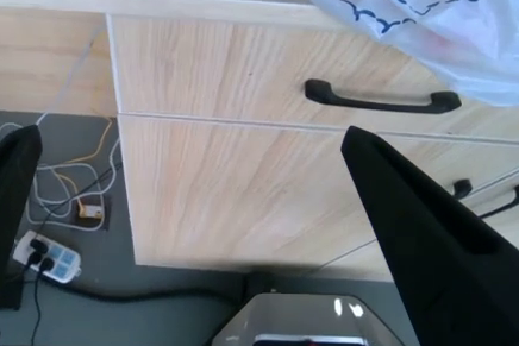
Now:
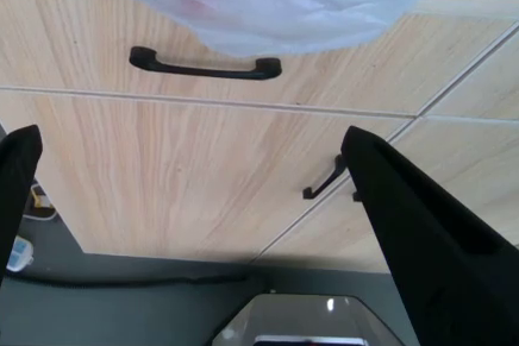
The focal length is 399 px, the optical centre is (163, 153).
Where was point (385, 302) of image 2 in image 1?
hidden
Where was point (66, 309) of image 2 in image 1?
[118, 322]
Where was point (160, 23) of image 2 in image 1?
[352, 58]
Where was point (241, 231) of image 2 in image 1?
[312, 246]
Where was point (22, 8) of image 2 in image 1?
[213, 42]
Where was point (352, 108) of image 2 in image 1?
[503, 138]
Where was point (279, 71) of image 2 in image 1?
[457, 106]
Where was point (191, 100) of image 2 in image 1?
[338, 129]
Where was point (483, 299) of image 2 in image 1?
on the gripper
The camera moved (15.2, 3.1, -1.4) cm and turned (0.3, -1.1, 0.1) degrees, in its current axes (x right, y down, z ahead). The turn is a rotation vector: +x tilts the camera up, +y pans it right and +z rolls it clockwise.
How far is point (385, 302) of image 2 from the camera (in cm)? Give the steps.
In image 1: hidden, so can't triangulate
Depth by eye ≈ 104.2 cm
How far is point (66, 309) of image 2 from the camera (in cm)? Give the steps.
In image 1: (118, 322)
Lens distortion: small
With the camera's turn undone = (118, 322) rotated by (-0.3, 1.1, -0.1) degrees = (126, 324)
Parallax in x = 126 - 66 = 60 px
Pixels from centre = 126 - 163 = -37 px
Depth = (focal length · move right - pixels from centre · move ahead) / parallax = (399 · 15.2 - (-37) · (-1.4)) / 60 = (6064.8 - 51.8) / 60 = 6013 / 60 = 100.2 cm
